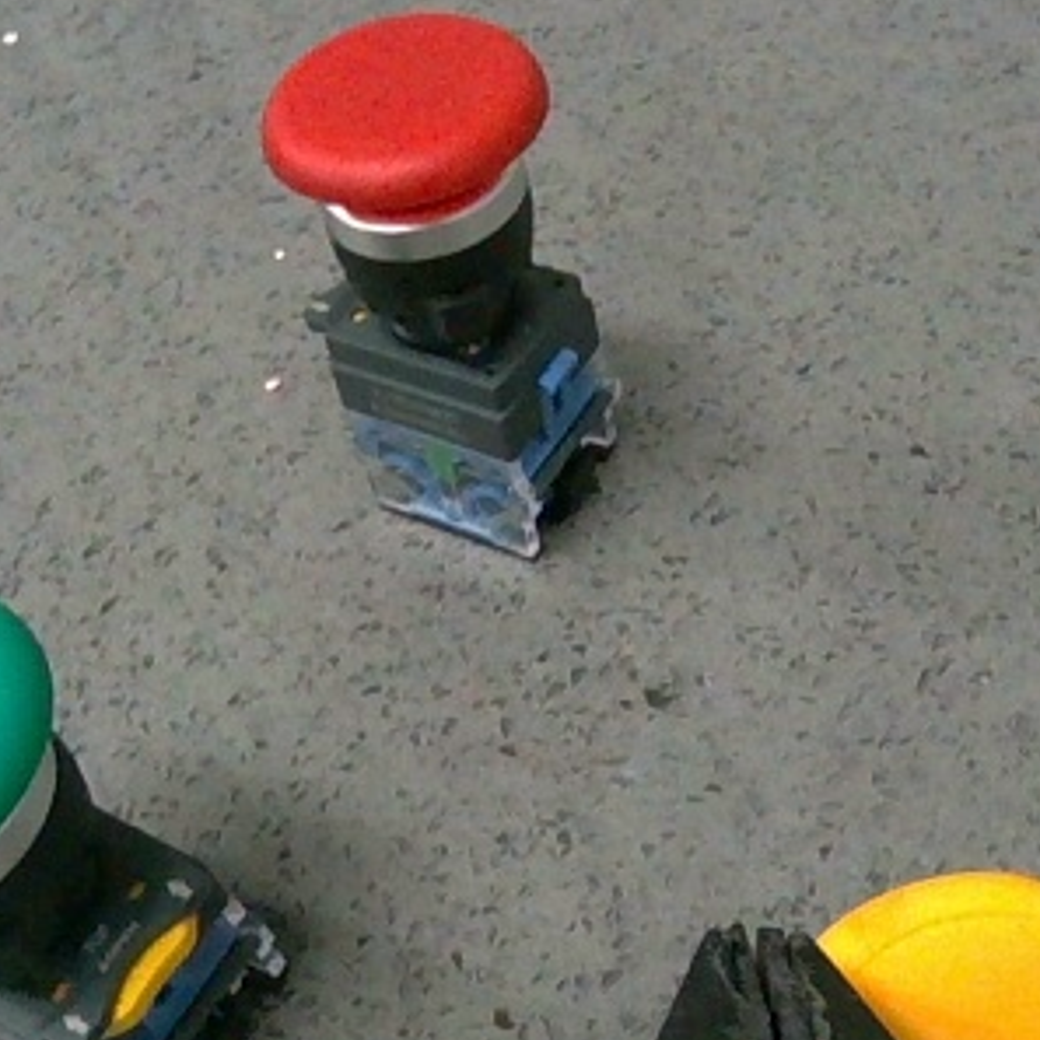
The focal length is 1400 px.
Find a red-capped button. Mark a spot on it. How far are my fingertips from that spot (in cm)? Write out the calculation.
Where the fingertips would meet: at (702, 974), depth ≈ 10.0 cm
Red-capped button: at (407, 110), depth ≈ 17.8 cm
Forward = object depth - fingertip depth = 17.8 - 10.0 = 7.8 cm
Right of the fingertips ≈ -3.1 cm
Down from the fingertips ≈ -9.3 cm
Straight-line distance = √(forward² + right² + down²) = √(7.8² + (-3.1)² + (-9.3)²) = 12.5 cm
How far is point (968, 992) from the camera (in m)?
0.104
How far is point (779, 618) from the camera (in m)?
0.222
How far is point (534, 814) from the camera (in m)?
0.206
